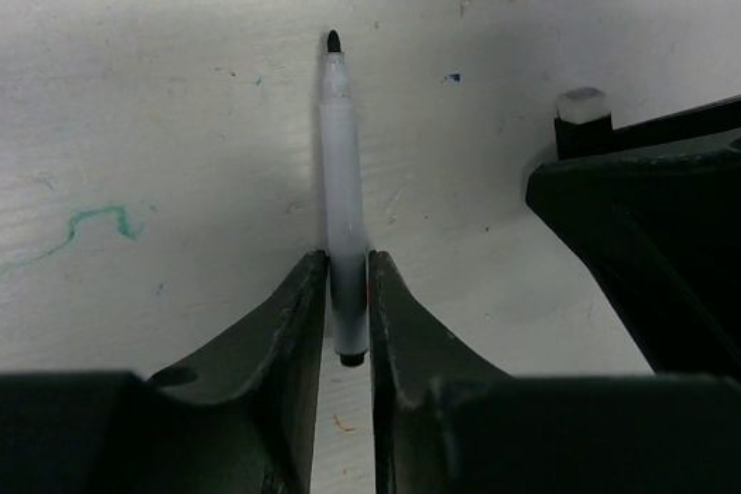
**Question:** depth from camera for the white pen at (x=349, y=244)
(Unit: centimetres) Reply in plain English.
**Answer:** The range from the camera to the white pen at (x=349, y=244) is 14.7 cm.

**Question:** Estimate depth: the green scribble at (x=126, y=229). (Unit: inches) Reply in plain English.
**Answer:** Looking through the camera, the green scribble at (x=126, y=229) is about 5.2 in away.

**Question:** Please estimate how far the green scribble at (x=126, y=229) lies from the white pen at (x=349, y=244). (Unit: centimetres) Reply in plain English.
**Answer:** In the real scene, the green scribble at (x=126, y=229) and the white pen at (x=349, y=244) are separated by 5.5 cm, point to point.

